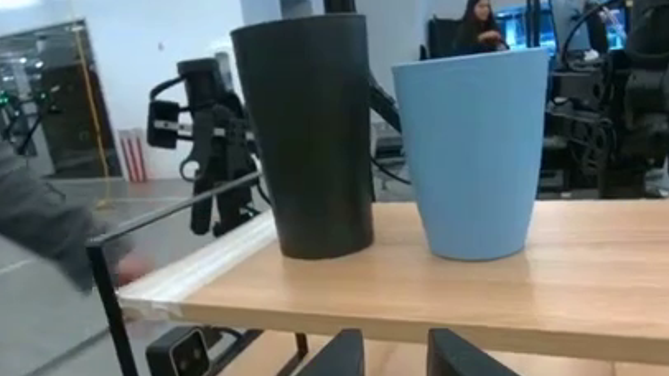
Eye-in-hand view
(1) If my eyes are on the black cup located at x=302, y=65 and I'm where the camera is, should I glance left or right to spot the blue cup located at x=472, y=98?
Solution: Right
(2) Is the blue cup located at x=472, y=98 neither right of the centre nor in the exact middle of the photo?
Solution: No
